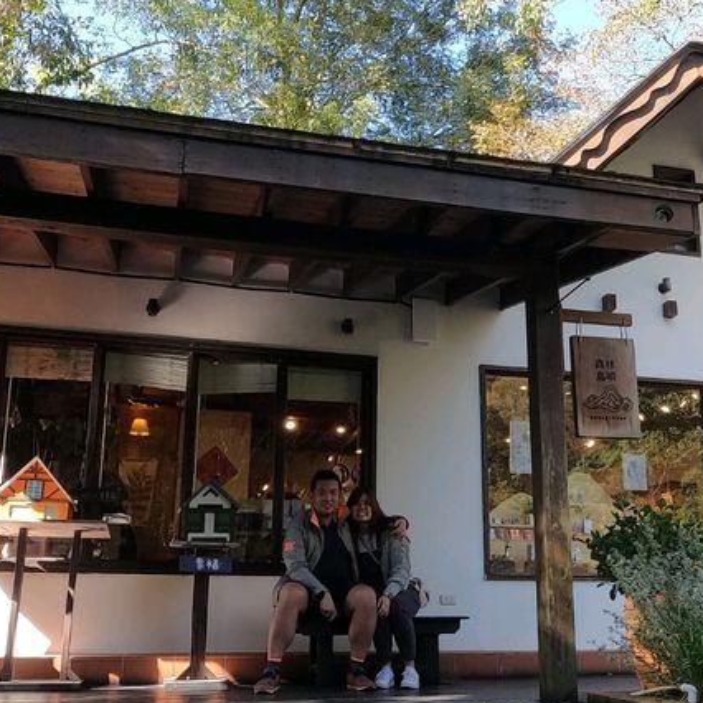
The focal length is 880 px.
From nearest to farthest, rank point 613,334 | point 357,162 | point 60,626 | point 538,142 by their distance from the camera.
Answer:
1. point 357,162
2. point 60,626
3. point 613,334
4. point 538,142

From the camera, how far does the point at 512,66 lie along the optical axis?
616 inches

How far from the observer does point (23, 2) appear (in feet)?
46.9

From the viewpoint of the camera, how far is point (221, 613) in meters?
5.65

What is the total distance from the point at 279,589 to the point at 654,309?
156 inches

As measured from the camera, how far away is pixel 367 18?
16.2m

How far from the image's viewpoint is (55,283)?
5.92m

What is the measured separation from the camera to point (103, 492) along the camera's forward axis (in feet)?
18.8

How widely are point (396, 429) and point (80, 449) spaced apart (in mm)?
2148

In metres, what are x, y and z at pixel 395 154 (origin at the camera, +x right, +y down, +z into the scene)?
(0.20, -0.88, 4.00)

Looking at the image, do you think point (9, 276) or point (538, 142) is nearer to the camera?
point (9, 276)

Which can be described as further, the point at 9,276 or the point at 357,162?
the point at 9,276

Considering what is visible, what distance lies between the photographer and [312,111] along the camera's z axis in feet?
49.9

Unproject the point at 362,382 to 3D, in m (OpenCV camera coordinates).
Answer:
(0.08, 0.23, 6.36)

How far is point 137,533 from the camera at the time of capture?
18.7ft

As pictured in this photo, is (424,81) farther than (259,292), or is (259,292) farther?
(424,81)

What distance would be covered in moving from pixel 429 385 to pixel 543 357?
1.96 metres

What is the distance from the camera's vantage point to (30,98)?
367cm

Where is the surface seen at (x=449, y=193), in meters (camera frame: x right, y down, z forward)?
(0.45, -0.71, 4.02)

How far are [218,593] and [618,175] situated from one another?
3546 mm

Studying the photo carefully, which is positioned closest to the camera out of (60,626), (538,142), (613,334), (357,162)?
(357,162)

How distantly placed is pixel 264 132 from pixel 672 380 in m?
4.39

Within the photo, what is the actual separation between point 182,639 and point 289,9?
13243 millimetres
